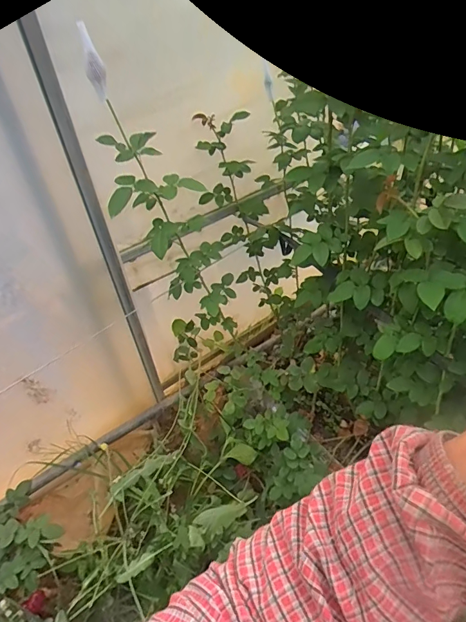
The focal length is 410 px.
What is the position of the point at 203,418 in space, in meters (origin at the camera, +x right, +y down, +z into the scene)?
(-0.103, 0.370, 1.405)

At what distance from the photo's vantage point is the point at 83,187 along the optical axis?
0.814 metres

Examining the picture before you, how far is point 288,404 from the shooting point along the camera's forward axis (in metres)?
1.123

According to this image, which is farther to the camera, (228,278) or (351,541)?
(228,278)

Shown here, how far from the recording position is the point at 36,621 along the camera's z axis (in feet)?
3.099

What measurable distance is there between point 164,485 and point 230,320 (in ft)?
1.612

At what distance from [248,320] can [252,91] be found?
0.749 meters

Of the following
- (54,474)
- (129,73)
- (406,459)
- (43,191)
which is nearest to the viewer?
(406,459)

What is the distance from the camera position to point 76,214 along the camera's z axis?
2.824 ft

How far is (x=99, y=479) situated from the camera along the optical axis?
115.8 cm

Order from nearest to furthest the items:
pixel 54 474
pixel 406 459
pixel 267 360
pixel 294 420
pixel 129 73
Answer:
pixel 406 459
pixel 129 73
pixel 294 420
pixel 54 474
pixel 267 360

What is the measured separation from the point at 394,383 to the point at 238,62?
770 millimetres

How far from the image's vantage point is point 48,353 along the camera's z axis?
45.53 inches

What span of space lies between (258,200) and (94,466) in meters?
0.884

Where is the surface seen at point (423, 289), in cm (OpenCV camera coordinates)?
(26.6, -3.0, 57.0)

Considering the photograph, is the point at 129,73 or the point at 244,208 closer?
the point at 129,73

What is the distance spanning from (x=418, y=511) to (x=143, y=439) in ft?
3.760

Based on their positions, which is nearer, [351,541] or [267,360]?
[351,541]

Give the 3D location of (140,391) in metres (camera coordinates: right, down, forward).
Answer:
(-0.283, 0.248, 1.256)

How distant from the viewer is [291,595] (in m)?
0.252

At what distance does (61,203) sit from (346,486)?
81.5 centimetres

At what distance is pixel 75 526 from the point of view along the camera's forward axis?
1219 millimetres

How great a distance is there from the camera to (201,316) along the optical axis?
105.2 cm
